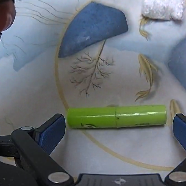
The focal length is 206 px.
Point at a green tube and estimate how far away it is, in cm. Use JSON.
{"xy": [116, 117], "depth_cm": 16.0}
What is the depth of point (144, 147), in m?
0.16
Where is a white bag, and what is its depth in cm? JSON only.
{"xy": [163, 6], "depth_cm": 22.4}
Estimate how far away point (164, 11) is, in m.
0.22
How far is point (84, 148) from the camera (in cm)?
16.1
